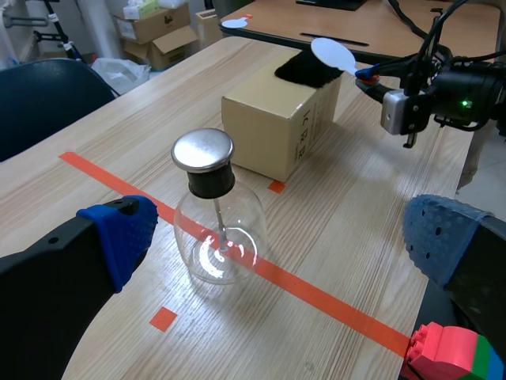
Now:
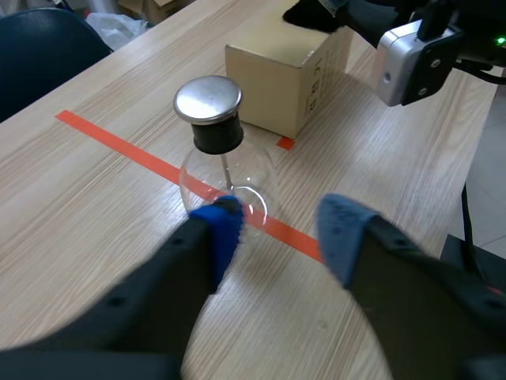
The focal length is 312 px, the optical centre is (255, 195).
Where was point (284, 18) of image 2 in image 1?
[275, 74]
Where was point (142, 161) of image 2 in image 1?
hidden
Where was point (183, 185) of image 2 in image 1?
[177, 225]
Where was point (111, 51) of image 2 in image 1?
[116, 94]
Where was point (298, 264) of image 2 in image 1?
[286, 305]
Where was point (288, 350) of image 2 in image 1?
out of view
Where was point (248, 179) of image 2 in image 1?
[239, 221]
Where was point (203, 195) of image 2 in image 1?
[196, 235]
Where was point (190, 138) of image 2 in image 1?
[186, 181]
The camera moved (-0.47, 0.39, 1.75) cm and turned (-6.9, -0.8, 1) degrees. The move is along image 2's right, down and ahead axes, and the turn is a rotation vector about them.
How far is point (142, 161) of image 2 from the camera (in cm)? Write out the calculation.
Same point in image 1: hidden, so can't triangulate
Depth by eye ~ 38.9 cm
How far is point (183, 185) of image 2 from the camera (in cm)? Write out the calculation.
Same point in image 1: (177, 225)
Lens distortion: small
With the camera's turn undone = (177, 225) rotated by (6.9, 0.8, -1) degrees = (182, 189)
Parallax in y = 189 - 185 = 4 px, too small to triangulate
Depth by eye ~ 27.2 cm
